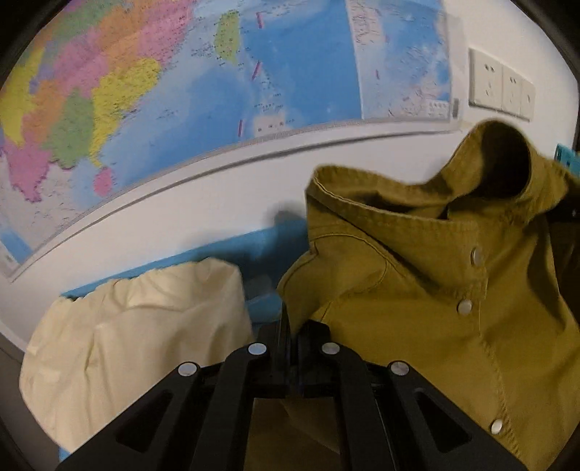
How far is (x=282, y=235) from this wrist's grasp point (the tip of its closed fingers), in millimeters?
182

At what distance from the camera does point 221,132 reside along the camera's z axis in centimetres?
21.1

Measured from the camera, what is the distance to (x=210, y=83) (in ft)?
0.551

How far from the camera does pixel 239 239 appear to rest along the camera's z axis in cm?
30.0

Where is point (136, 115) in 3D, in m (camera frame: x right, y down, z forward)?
(-0.170, -0.145, 0.168)

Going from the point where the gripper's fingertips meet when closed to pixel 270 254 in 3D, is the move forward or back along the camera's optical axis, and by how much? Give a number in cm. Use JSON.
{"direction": "forward", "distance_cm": 17.9}

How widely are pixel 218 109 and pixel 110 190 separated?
0.598 ft

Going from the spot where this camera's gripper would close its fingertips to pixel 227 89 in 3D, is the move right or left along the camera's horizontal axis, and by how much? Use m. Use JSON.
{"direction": "left", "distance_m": 0.064}

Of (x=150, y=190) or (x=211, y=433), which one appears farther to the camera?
(x=150, y=190)

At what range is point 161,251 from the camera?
1.038ft

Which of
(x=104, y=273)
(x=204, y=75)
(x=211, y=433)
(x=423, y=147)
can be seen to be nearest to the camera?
(x=211, y=433)

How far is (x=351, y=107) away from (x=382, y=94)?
0.146 feet

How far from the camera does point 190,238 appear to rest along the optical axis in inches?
12.16

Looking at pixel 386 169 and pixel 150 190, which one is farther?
pixel 386 169

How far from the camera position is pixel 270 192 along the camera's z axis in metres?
0.282

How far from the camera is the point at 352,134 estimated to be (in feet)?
0.775

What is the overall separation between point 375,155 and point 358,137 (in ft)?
0.122

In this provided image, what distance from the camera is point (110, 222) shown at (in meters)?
0.256

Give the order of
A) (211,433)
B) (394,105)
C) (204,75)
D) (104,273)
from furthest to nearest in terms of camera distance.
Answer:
(104,273), (394,105), (204,75), (211,433)

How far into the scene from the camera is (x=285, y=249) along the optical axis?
0.309m

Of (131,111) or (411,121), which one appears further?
(411,121)

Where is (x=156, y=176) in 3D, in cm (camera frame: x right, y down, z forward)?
(-16.5, -8.8, 22.9)

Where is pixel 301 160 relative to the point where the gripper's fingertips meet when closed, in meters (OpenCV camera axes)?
(0.013, -0.140, 0.124)

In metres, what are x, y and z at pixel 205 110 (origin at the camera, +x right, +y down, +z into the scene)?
(-0.089, -0.144, 0.189)

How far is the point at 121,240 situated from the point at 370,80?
0.414 meters

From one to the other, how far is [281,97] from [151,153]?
6.29 inches

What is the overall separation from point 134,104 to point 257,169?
172 mm
